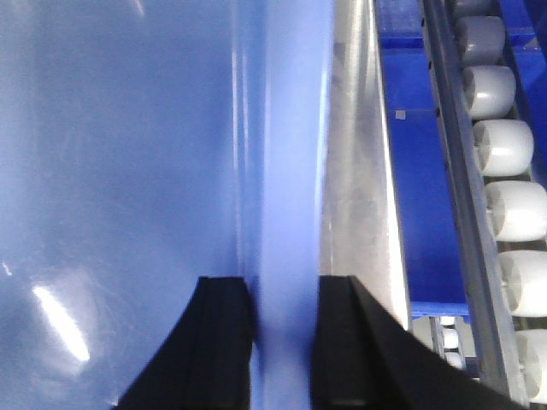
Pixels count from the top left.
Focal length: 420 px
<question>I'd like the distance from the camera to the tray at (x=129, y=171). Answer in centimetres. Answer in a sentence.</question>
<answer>The tray at (x=129, y=171) has a depth from the camera of 21.1 cm.</answer>
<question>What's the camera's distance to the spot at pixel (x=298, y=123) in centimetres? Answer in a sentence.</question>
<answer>The range from the camera to the spot at pixel (x=298, y=123) is 8.9 cm.</answer>
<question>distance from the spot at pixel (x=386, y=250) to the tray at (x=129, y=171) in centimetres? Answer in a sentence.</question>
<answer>The segment joining the spot at pixel (x=386, y=250) and the tray at (x=129, y=171) has a length of 13.2 cm.</answer>
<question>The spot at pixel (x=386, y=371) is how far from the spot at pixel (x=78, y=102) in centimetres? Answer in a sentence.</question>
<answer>Taking depth into account, the spot at pixel (x=78, y=102) and the spot at pixel (x=386, y=371) are 20.8 cm apart.</answer>
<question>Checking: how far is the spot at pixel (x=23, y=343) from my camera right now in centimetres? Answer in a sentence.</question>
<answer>The spot at pixel (x=23, y=343) appears at a camera distance of 20.3 cm.</answer>
